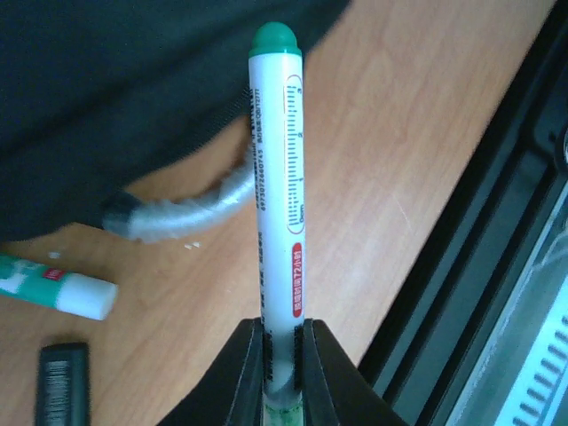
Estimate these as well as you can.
1. Check if the point at (417, 122) is closer to camera than the glue stick seen at (59, 290). Write 1 for yes and 0 for no.
0
2. Which is nearer to the camera, would you say: the point at (548, 229) or the white marker seen at (278, 178)?
the white marker seen at (278, 178)
3. farther from camera: the point at (193, 93) than the point at (437, 183)? Write 1 for yes and 0 for no.
0
